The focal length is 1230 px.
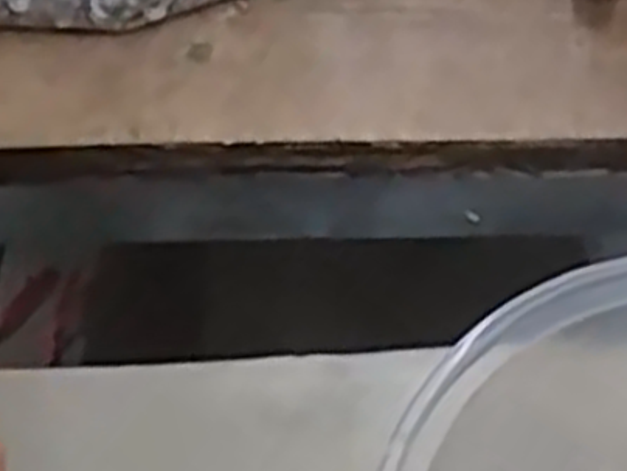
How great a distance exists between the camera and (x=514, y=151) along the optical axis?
0.316 metres

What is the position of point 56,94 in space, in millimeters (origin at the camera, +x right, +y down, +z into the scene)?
(-67, -37, 325)

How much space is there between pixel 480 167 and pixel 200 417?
0.317 ft

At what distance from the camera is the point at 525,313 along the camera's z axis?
22.7cm

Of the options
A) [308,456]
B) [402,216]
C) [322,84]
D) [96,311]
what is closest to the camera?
[308,456]

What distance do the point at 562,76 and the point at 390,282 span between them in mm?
100

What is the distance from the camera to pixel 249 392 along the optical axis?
31.1cm

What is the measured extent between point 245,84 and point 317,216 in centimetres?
5.9

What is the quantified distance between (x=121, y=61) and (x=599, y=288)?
159mm

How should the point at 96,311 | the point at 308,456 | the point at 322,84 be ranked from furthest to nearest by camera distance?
the point at 96,311 > the point at 322,84 > the point at 308,456

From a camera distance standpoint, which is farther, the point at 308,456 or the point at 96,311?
the point at 96,311

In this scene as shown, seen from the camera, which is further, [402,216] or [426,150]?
[402,216]

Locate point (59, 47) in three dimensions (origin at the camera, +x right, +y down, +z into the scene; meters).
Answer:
(-0.069, -0.051, 0.336)

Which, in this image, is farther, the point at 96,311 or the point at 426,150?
the point at 96,311

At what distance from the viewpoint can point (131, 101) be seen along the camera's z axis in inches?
12.75

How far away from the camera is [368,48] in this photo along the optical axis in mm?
337

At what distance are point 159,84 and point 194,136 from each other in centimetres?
2.1

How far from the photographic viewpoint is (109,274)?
0.441 metres

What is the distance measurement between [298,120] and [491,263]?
99 millimetres

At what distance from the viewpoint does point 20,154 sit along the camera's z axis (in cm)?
31.7

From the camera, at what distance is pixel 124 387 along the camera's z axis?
31.3 cm

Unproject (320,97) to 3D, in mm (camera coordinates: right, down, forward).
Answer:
(2, -37, 324)

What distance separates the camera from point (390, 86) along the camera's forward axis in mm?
328
